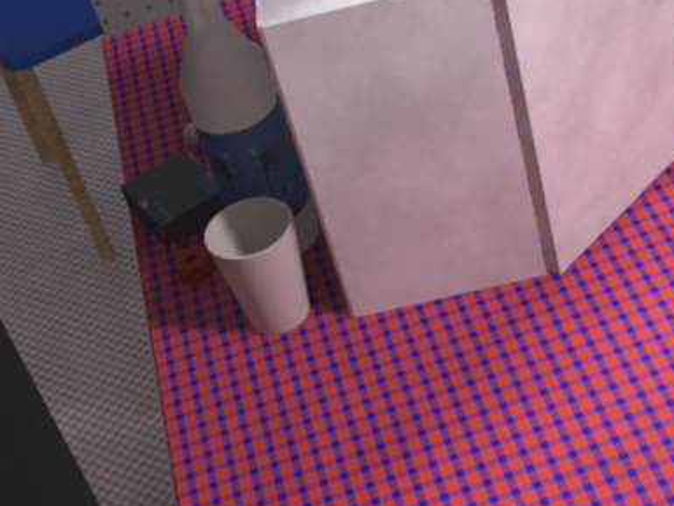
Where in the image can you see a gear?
[193, 265]

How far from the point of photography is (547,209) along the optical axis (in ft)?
3.888

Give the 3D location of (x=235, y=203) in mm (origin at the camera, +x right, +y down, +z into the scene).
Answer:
(-85, -41, 1247)

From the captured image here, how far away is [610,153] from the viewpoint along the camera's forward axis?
1.224 m

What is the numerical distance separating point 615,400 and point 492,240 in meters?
0.170

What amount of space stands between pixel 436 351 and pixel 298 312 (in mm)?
128

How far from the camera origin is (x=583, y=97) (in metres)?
1.168

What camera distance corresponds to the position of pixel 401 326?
1.236m

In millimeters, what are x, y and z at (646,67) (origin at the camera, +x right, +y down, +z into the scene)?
(256, -153, 1220)

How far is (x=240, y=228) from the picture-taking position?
1258 mm

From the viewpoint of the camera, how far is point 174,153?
1.495 m

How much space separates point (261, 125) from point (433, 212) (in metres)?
0.168

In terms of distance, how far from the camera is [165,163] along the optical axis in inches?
56.46

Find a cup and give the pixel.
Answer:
[265, 274]

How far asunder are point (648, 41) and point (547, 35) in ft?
0.469

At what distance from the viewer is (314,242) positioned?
134.1 cm

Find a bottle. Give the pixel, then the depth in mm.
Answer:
(235, 102), 1217 mm
